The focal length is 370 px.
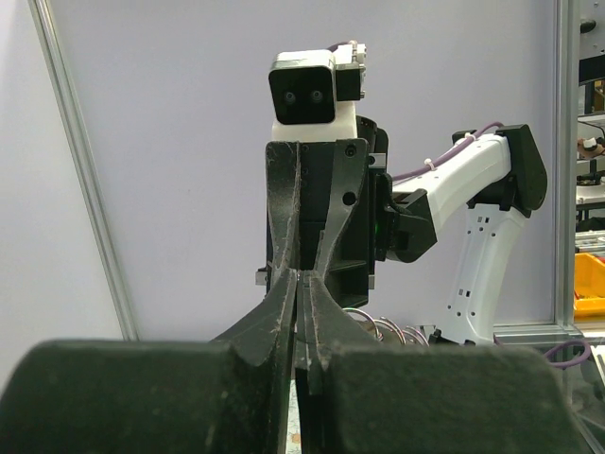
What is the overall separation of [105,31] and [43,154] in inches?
11.83

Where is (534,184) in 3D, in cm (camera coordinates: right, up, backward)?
(30.1, 6.2, -47.7)

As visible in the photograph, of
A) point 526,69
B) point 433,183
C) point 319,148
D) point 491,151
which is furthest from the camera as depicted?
point 526,69

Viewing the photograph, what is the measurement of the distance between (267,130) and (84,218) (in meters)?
0.493

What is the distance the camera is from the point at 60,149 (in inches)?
32.44

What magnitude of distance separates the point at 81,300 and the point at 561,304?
1.055m

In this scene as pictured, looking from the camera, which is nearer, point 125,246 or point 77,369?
point 77,369

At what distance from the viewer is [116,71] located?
81.3 cm

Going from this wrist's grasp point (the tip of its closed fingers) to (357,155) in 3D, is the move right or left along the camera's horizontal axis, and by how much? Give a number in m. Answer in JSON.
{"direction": "right", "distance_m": 0.035}

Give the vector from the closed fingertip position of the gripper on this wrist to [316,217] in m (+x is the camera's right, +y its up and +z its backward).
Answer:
(0.011, 0.028, -0.079)

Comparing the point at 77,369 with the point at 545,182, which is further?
the point at 545,182

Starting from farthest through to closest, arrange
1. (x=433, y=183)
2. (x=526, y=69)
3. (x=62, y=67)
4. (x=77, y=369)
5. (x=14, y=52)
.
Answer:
(x=62, y=67), (x=14, y=52), (x=526, y=69), (x=433, y=183), (x=77, y=369)

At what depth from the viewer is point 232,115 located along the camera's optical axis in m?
0.795

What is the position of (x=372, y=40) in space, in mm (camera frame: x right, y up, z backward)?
(134, 377, -717)

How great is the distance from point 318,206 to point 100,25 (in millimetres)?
846

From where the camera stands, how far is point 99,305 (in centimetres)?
89.3

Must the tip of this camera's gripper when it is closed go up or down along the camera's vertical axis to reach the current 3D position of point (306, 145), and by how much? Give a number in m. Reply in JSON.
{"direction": "up", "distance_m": 0.074}

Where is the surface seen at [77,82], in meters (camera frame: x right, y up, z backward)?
(-0.521, 0.343, -0.834)

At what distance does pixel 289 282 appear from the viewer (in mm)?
123

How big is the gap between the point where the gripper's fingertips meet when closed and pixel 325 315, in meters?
0.056

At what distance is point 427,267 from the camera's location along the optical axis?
32.01 inches

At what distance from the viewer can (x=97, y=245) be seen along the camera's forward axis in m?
0.907

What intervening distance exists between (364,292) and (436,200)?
196mm

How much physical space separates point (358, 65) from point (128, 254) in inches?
33.88

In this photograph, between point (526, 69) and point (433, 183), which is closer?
point (433, 183)

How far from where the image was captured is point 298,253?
0.713 ft

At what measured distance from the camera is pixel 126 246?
91.9 cm
